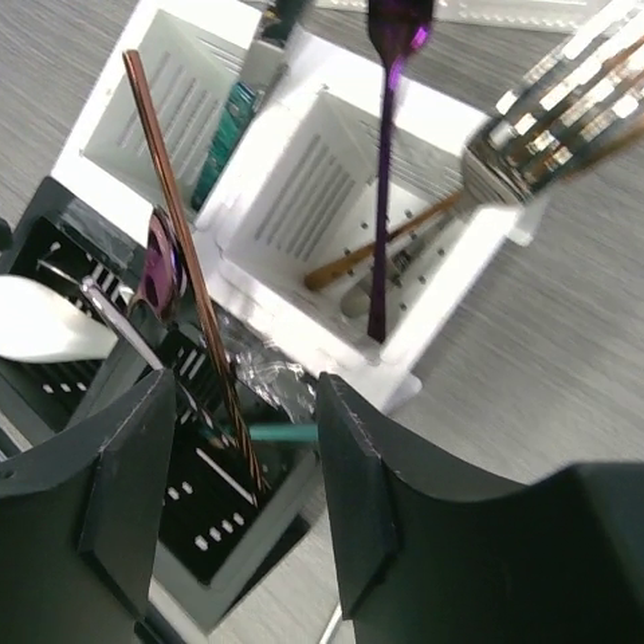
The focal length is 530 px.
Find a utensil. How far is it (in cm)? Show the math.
Pixel: (16, 318)
Endpoints: (19, 361), (54, 291)
Size in the image = sqrt((54 - 19)**2 + (361 - 291)**2) = 78 px
Actual size ~ 3.9 cm
Depth = focal length * actual size / size in the image = 530 * 3.9 / 78 = 26.5 cm
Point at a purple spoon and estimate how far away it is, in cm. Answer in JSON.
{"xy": [399, 23], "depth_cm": 16.3}
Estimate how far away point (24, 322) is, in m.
0.257
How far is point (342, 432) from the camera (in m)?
0.111
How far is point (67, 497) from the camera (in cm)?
6.7
